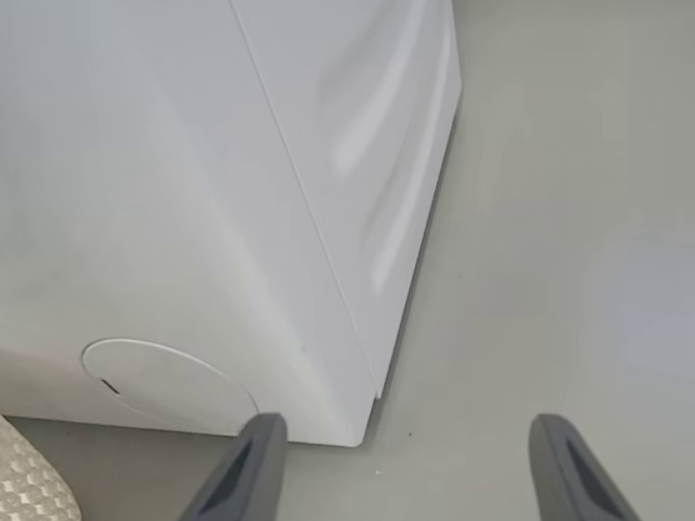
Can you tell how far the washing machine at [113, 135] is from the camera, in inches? 8.5 in
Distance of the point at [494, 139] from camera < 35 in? yes
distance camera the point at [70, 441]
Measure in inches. 17.6 in
